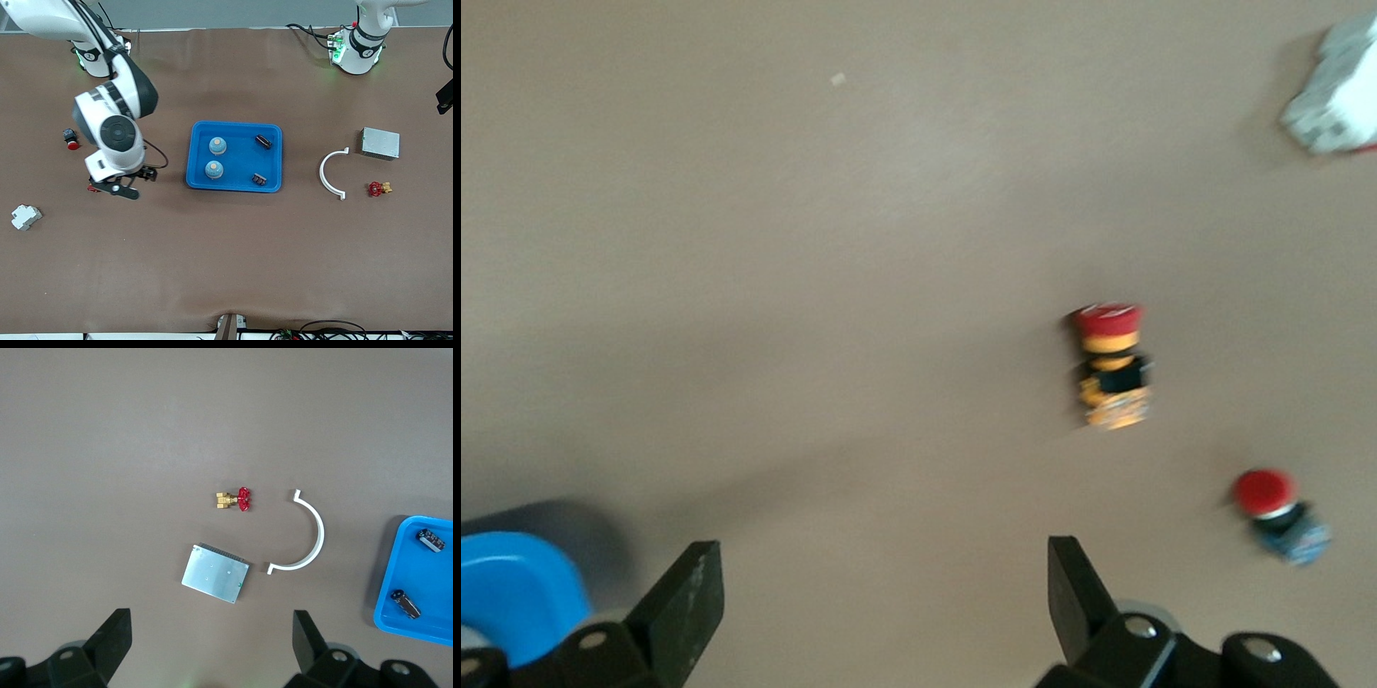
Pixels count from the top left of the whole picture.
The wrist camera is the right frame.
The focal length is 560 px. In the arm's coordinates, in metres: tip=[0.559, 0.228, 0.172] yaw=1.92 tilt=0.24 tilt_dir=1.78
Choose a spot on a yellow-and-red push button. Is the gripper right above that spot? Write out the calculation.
Yellow-and-red push button: pixel (1111, 366)
Going straight down, the gripper lands at: (831, 404)
Offset right in the picture ≈ 0.176 m
Offset up in the picture ≈ 0.018 m
Picture right, in the arm's axes = (cos(yaw), sin(yaw)) = (cos(1.92), sin(1.92)) = (-0.342, 0.940)
Picture up, in the arm's axes = (-sin(yaw), cos(yaw)) = (-0.940, -0.342)
Move = offset right · picture right + offset up · picture up = 0.176 · (-0.342, 0.940) + 0.018 · (-0.940, -0.342) = (-0.077, 0.159) m
Target = tip + move = (0.559, 0.228) + (-0.077, 0.159) = (0.482, 0.387) m
Distance to move = √((-0.077)² + 0.159²) = 0.177 m
Lined up (within 0.02 m)? 0.177 ≥ 0.02, so no
